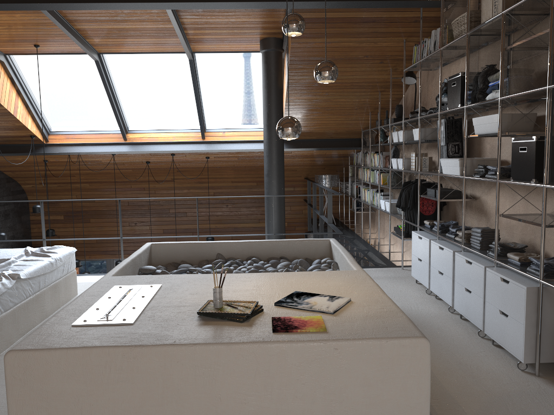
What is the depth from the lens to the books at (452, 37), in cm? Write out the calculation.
Opposite edges: (449, 25), (449, 43)
Real size across the line of sight ≈ 16.1 cm
Size in the image = 43 - 25 = 18 px
Focal length ≈ 480 px
Depth = focal length * real size / size in the image = 480 * 16.1 / 18 = 429.3 cm
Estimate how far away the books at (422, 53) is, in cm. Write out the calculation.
Opposite edges: (422, 45), (422, 59)
Real size across the line of sight ≈ 15.3 cm
Size in the image = 59 - 45 = 14 px
Depth = focal length * real size / size in the image = 480 * 15.3 / 14 = 524.6 cm
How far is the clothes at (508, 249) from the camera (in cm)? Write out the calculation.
Opposite edges: (489, 247), (527, 247)
Real size across the line of sight ≈ 28.6 cm
Size in the image = 527 - 489 = 38 px
Depth = focal length * real size / size in the image = 480 * 28.6 / 38 = 361.3 cm
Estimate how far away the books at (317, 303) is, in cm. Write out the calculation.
Opposite edges: (274, 303), (350, 299)
Real size across the line of sight ≈ 42.2 cm
Size in the image = sqrt((350 - 274)^2 + (303 - 299)^2) = 76 px
Depth = focal length * real size / size in the image = 480 * 42.2 / 76 = 266.5 cm
